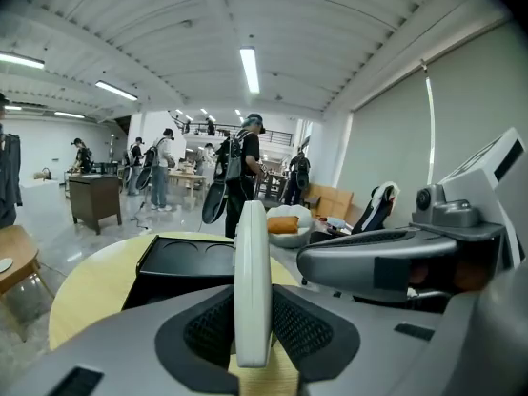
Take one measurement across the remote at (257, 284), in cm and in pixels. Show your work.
True span ~ 2.1 cm
Edges: (234, 284), (271, 284)
Span in the image = 271 - 234 = 37 px
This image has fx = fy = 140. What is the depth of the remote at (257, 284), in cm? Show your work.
Distance from the camera = focal length * true span / span in the image = 140 * 2.1 / 37 = 7.9 cm
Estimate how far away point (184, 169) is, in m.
3.213
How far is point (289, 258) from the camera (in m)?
1.985
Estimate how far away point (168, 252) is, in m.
0.303
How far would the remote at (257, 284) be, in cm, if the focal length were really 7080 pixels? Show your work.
Distance from the camera = focal length * true span / span in the image = 7080 * 2.1 / 37 = 401.8 cm
